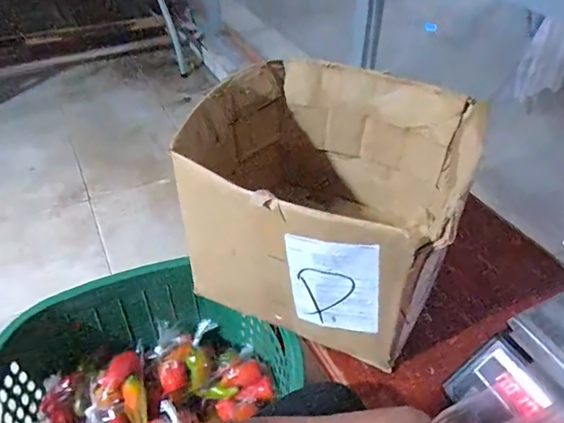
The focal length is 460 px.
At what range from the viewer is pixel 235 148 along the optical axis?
2.526 ft

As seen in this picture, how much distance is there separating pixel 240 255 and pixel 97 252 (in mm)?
972

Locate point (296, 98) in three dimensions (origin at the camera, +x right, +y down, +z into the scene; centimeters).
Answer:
(2.6, -19.6, 79.3)

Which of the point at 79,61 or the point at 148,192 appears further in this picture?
the point at 79,61

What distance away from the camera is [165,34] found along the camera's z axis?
231.9 cm

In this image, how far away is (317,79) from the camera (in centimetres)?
78.5

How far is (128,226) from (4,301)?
0.401 m

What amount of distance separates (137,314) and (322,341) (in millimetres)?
330

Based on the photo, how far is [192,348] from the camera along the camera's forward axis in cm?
77.6

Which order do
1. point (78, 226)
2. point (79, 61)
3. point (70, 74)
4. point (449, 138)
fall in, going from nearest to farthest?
point (449, 138), point (78, 226), point (70, 74), point (79, 61)

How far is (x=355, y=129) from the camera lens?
33.43 inches

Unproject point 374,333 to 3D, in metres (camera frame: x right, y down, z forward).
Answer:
(0.117, 0.155, 0.586)

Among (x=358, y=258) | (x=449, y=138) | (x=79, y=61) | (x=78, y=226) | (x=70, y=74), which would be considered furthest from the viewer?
(x=79, y=61)

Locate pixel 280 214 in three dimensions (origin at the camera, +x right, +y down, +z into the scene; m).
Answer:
(-0.001, 0.003, 0.480)

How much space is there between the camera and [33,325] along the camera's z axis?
70.5 centimetres

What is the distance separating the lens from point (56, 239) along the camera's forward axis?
140.7 centimetres

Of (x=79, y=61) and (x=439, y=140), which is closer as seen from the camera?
(x=439, y=140)

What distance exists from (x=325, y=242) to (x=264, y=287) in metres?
0.152

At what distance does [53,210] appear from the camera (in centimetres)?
144.2

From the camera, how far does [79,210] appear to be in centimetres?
146.0

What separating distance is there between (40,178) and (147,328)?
1.010 meters

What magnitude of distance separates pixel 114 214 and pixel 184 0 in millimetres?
1406

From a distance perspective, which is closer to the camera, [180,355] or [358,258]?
[358,258]
